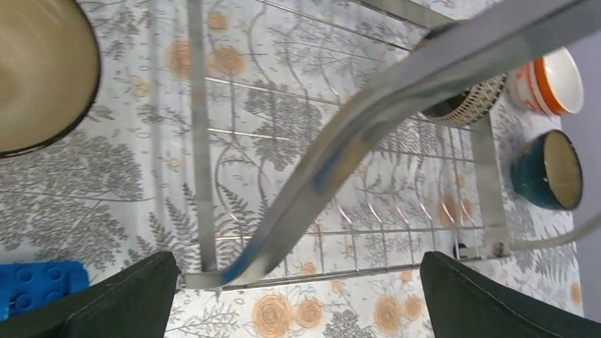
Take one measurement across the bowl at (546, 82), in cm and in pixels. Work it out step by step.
Physical size ~ 11.9 cm
Edges: (515, 103), (580, 75)
Size in the image = sqrt((580 - 515)**2 + (103 - 75)**2) = 71 px
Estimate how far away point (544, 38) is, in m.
0.097
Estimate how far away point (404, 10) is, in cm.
56.6
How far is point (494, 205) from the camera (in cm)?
61.7
